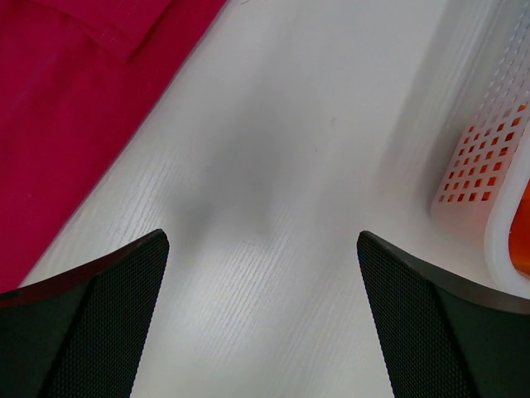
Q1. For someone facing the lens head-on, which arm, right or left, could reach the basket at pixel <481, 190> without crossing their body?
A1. left

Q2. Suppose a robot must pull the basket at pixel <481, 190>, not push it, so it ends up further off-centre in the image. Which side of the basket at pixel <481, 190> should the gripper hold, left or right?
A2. right

